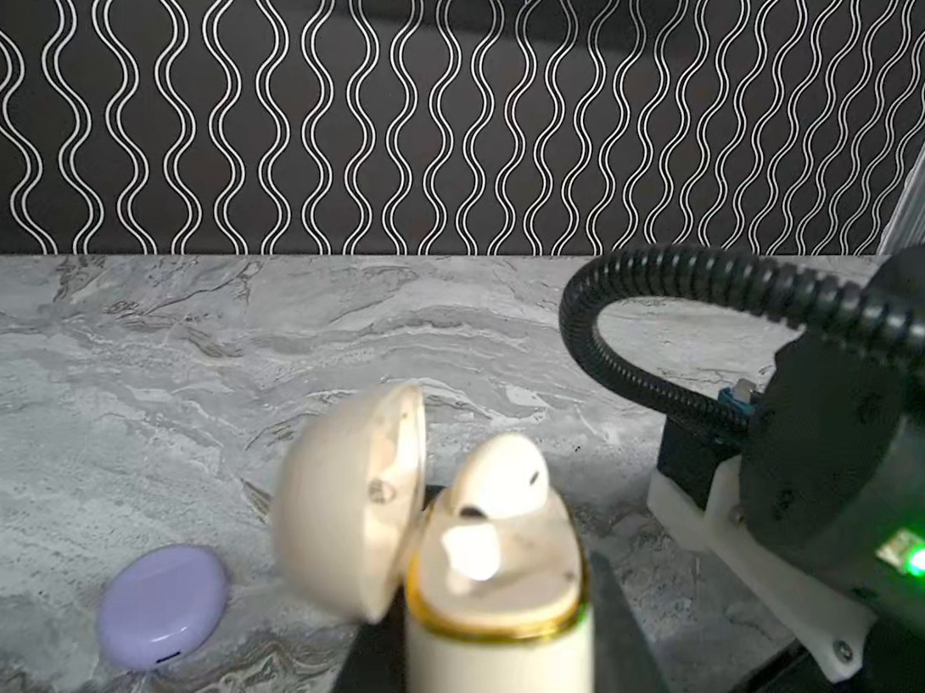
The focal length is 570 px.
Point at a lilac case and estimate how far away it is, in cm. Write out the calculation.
Location: (166, 595)
Endpoints: (141, 557), (183, 653)
Apparent size = sqrt((183 - 141)**2 + (653 - 557)**2) = 105 px
True size ~ 4.6 cm
Depth = focal length * true size / apparent size = 570 * 4.6 / 105 = 25.0 cm
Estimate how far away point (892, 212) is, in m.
0.873
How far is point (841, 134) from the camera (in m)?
0.779
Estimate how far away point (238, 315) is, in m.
0.474
